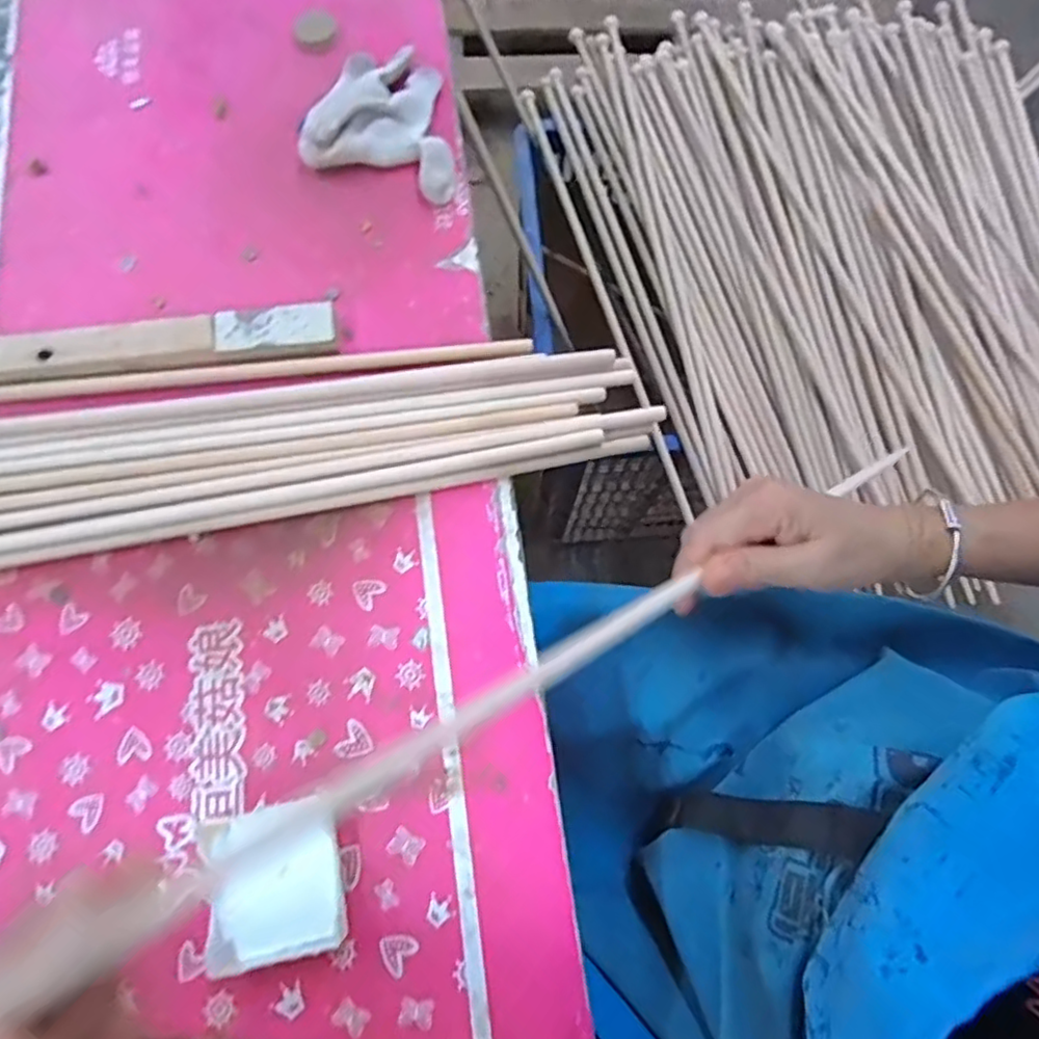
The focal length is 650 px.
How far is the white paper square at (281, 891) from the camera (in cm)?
36.2
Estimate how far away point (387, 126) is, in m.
0.485
